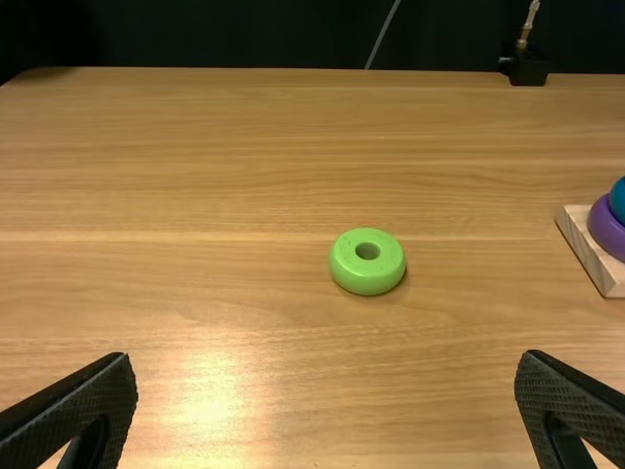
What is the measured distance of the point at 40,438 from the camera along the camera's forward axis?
6.0 centimetres

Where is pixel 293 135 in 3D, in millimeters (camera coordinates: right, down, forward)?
(-20, -105, 432)

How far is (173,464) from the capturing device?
193 mm

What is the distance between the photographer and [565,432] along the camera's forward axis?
0.219 feet

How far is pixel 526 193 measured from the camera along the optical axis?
0.356 m

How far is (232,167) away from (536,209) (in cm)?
27.4

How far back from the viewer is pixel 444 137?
429 millimetres

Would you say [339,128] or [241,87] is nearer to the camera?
[339,128]

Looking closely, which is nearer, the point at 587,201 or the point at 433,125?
the point at 587,201

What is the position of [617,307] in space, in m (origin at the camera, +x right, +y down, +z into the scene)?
(0.204, 0.049, 0.263)

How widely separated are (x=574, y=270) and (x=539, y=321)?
2.50 inches

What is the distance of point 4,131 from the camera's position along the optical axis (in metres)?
0.435

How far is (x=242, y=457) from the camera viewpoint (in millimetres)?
196

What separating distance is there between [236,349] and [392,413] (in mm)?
96

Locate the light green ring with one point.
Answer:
[367, 262]

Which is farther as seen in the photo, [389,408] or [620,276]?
[620,276]

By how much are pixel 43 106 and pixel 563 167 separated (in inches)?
22.72

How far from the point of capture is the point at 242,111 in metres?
0.475
